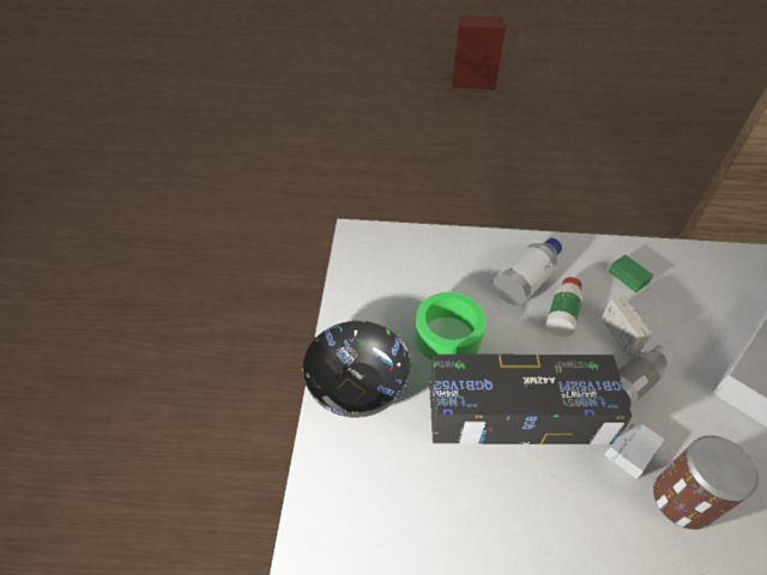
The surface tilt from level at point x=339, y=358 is 35°.
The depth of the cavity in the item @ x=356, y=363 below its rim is 5.2 centimetres.
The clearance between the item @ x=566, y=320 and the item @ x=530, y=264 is 2.0 centimetres.
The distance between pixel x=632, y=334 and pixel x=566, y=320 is 9.4 centimetres.
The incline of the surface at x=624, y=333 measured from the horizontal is 90°.
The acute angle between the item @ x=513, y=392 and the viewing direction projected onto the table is 90°.
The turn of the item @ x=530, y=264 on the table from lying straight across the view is 47°.
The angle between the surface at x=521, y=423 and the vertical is 0°.
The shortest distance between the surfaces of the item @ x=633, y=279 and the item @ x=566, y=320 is 7.9 centimetres.
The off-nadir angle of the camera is 40°.
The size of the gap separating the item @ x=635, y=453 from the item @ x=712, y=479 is 1.7 centimetres.
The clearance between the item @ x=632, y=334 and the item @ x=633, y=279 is 6.6 centimetres.
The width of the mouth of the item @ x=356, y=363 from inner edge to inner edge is 14.3 centimetres.
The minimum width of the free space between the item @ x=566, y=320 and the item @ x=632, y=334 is 3.6 centimetres.
